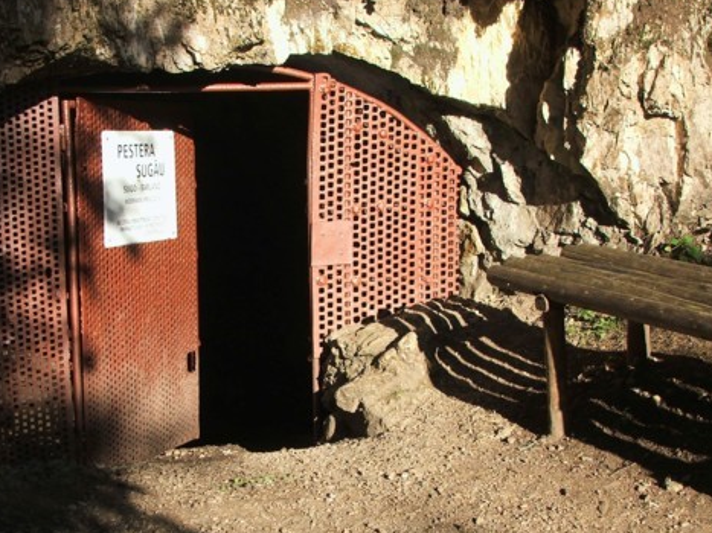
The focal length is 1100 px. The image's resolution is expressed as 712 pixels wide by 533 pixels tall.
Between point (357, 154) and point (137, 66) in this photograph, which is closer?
point (137, 66)

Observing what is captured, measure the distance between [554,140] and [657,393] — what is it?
2053 mm

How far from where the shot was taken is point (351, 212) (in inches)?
299

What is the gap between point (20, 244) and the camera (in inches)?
270

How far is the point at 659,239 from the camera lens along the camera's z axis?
7.42m

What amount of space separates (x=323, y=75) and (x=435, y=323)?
1829 millimetres

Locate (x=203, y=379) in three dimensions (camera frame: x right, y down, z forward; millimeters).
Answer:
(-1402, 1044, 10081)

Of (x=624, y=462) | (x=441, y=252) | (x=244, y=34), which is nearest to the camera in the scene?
(x=624, y=462)

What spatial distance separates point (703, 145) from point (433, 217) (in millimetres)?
1878

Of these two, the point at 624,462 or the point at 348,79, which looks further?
the point at 348,79

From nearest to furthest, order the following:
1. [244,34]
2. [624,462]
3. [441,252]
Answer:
[624,462] < [244,34] < [441,252]

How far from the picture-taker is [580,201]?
24.9ft

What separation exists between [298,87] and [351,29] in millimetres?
531

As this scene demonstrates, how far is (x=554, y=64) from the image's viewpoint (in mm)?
7433

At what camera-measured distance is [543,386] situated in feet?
21.9

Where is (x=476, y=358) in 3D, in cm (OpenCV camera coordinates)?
(79, 60, 720)

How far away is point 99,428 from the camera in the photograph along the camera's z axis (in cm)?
735

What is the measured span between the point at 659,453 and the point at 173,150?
3872mm

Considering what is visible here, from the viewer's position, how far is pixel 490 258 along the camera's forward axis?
7.91m

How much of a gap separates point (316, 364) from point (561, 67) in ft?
8.49

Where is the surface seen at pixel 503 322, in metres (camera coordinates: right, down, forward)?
(1.01, 0.38, 7.51)

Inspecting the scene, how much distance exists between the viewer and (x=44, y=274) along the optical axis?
695cm

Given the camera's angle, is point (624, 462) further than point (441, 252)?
No
